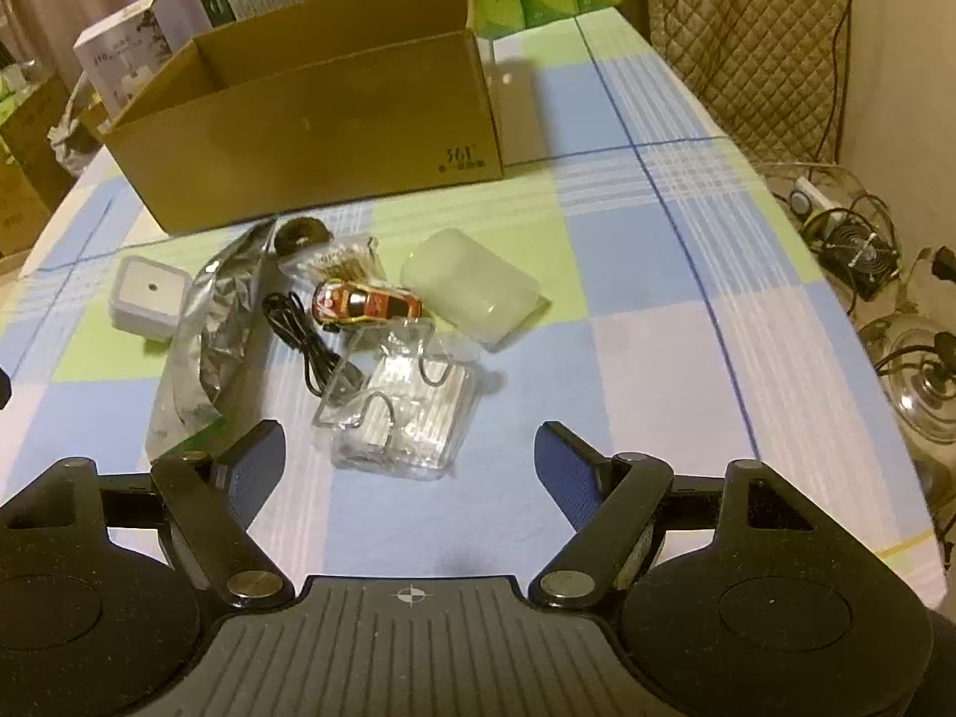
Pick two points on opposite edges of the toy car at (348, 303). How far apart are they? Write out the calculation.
Real size ≈ 6.2 cm
Edge pixels: (310, 310), (412, 294)
Size in the image = √((412 − 310)² + (310 − 294)²) = 103 px
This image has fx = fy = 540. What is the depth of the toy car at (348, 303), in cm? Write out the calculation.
Depth = focal length × real size ÷ size in the image = 540 × 6.2 ÷ 103 = 32.5 cm
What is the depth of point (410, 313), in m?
0.32
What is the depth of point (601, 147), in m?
0.42
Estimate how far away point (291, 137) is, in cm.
39.9
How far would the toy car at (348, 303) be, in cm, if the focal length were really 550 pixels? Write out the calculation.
Depth = focal length × real size ÷ size in the image = 550 × 6.2 ÷ 103 = 33.1 cm
